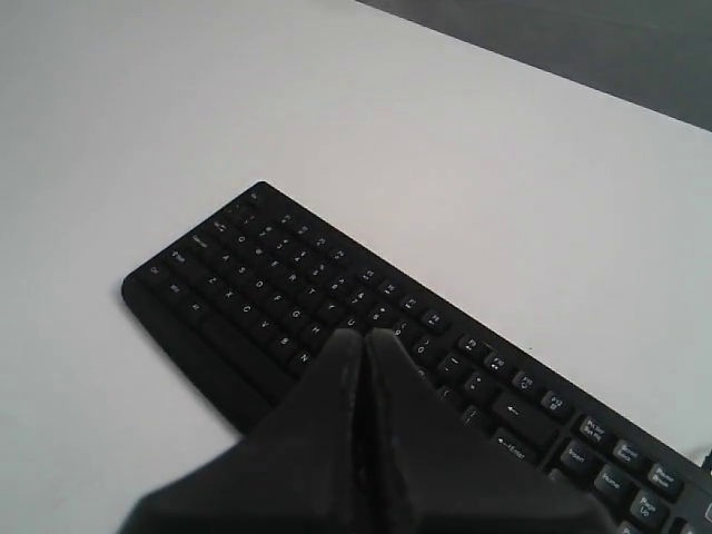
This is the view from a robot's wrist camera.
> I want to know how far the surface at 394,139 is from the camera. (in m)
roughly 0.527 m
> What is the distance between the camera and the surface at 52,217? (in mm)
roughly 460 mm
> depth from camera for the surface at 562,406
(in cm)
roughly 32.2 cm
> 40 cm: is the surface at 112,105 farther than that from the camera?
yes
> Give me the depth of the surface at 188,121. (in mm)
roughly 545 mm
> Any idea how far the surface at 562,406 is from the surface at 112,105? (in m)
roughly 0.502 m
